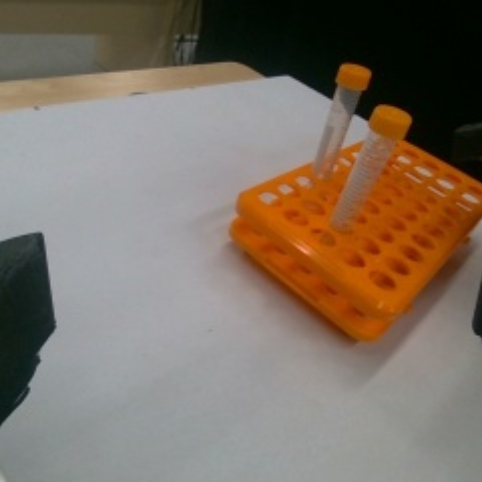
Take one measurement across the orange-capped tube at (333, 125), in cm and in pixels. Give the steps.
Real size ≈ 8.1 cm
Endpoints: (314, 174), (358, 66)
Apparent size = sqrt((358 - 314)^2 + (174 - 66)^2) = 117 px
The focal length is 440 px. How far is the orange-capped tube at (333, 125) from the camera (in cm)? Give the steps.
Depth = focal length * real size / apparent size = 440 * 8.1 / 117 = 30.5 cm
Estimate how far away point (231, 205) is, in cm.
36.6
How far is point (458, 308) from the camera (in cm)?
33.6
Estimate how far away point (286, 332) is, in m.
0.277
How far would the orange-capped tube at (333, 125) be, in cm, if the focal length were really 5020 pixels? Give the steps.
Depth = focal length * real size / apparent size = 5020 * 8.1 / 117 = 347.5 cm
